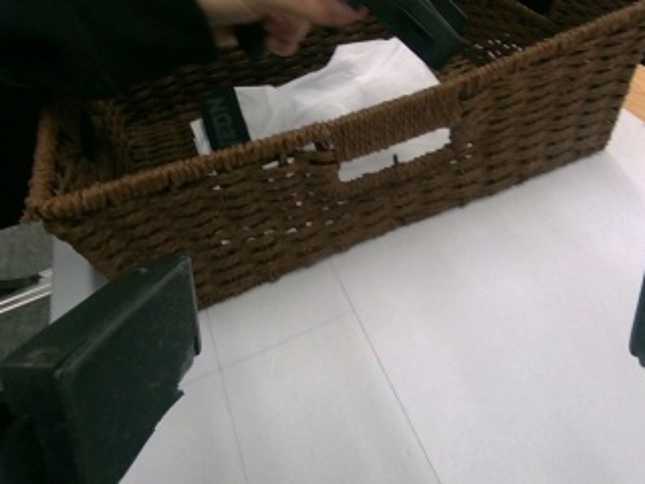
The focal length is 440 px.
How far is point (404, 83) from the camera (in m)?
0.41
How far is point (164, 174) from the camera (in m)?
0.22
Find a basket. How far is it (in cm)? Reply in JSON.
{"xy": [400, 192], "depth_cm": 30.4}
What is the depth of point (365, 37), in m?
0.48
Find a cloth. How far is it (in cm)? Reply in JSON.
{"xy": [337, 85], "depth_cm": 43.4}
